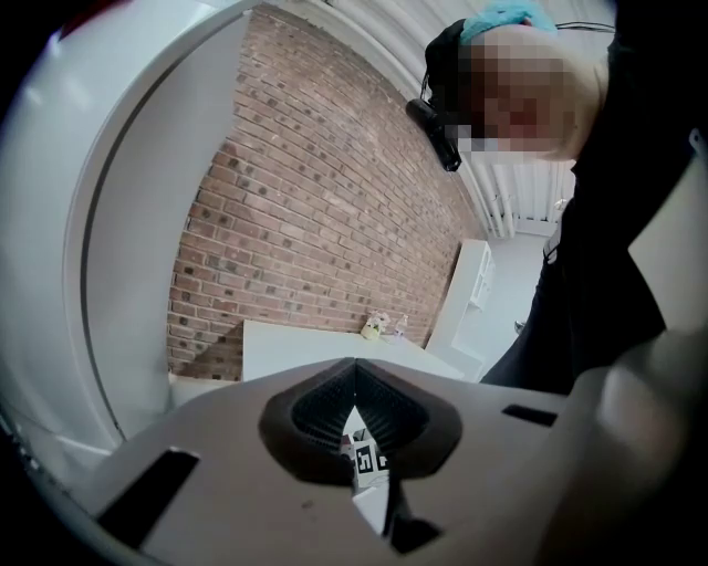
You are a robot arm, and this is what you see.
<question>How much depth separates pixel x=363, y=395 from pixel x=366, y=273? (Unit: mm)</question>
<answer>971 millimetres</answer>
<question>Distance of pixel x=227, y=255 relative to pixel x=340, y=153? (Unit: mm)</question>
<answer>757 millimetres</answer>
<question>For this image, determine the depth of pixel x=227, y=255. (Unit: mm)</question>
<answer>601 millimetres</answer>
